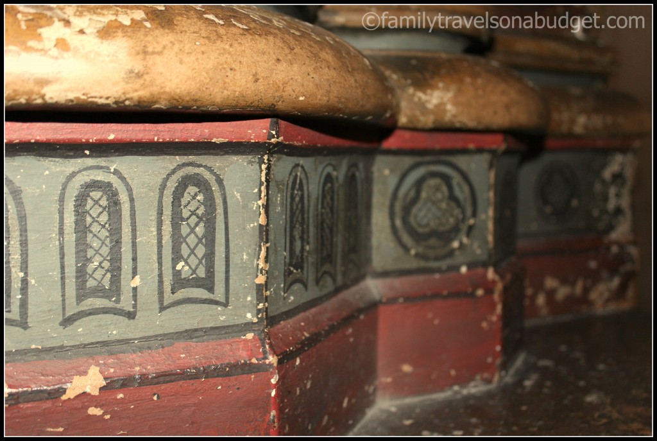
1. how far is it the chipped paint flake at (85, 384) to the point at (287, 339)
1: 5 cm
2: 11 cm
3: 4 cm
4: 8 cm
2
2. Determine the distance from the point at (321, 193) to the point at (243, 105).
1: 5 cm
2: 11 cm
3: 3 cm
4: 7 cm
2
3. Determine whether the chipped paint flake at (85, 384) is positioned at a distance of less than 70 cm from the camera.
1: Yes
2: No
1
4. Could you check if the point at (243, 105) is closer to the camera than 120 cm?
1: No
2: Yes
2
